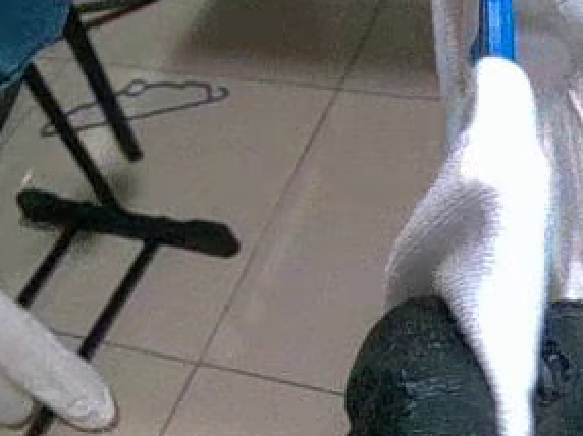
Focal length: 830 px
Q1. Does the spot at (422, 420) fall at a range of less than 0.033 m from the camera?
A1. no

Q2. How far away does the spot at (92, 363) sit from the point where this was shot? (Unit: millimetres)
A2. 1149 mm

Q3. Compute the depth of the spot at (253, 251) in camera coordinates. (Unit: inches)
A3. 47.8 in

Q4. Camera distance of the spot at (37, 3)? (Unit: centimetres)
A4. 88.3 cm

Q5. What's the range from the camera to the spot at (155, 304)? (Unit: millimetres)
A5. 1186 mm

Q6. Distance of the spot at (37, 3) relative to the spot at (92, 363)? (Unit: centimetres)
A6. 48.9 cm

